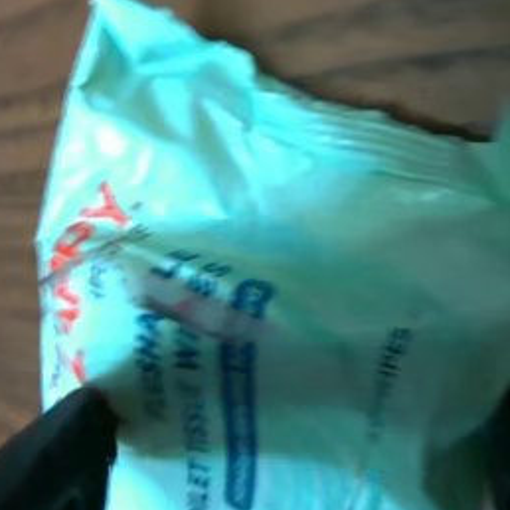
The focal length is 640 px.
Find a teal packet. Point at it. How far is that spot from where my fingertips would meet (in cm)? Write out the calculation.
Where the fingertips would meet: pixel (315, 424), depth ≈ 9.5 cm
Teal packet: pixel (307, 254), depth ≈ 8.2 cm
Forward = object depth - fingertip depth = 8.2 - 9.5 = -1.3 cm
Right of the fingertips ≈ -0.1 cm
Down from the fingertips ≈ -2.7 cm
Total distance = √(forward² + right² + down²) = √((-1.3)² + (-0.1)² + (-2.7)²) = 3.0 cm
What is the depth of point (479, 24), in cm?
8.9
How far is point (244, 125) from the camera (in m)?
0.089
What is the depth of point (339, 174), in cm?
8.5
